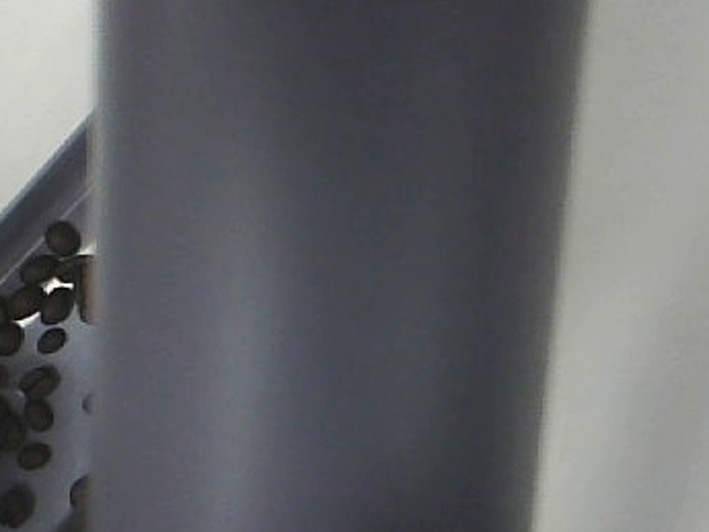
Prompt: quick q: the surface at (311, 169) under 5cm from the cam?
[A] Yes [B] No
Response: B

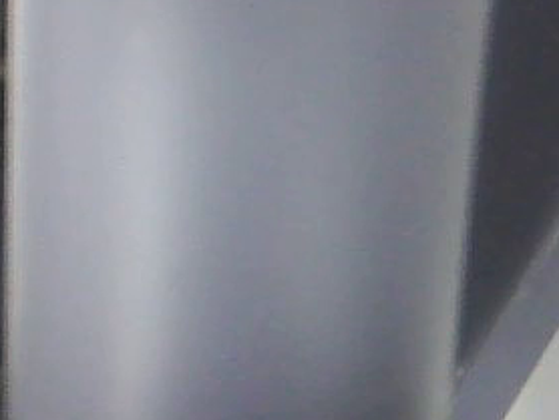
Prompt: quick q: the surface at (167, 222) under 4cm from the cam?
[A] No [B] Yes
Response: A

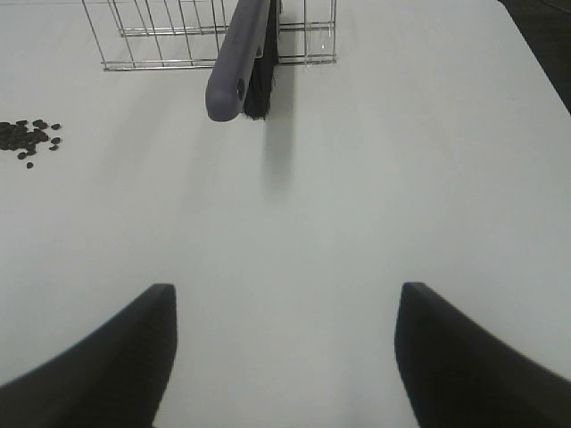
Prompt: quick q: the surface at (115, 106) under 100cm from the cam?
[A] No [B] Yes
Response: B

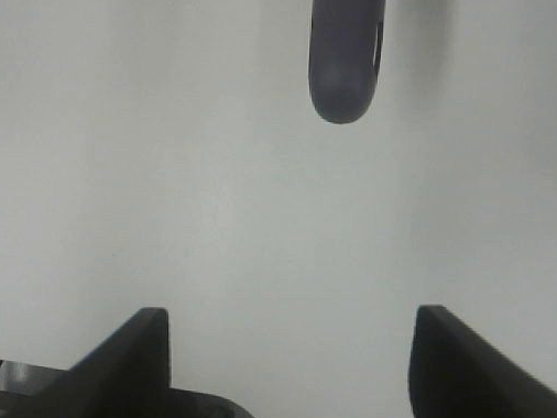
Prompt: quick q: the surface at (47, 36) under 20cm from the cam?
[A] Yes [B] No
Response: B

